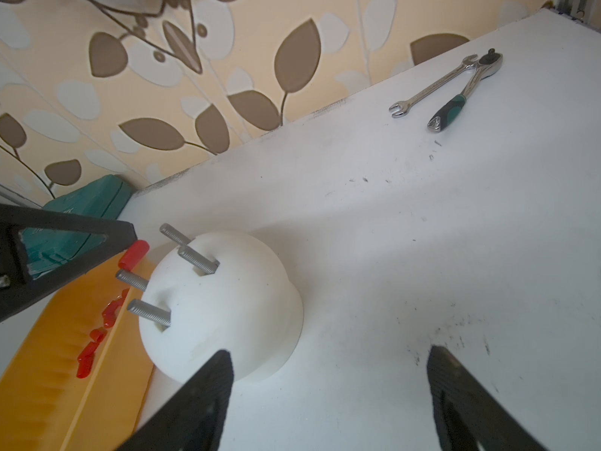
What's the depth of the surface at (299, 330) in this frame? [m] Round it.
0.25m

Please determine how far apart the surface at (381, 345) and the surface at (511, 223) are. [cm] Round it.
16cm

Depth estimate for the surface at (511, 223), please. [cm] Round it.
21cm

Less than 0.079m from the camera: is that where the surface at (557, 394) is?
no

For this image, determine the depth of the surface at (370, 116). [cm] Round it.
40cm

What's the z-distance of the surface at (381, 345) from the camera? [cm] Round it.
21cm

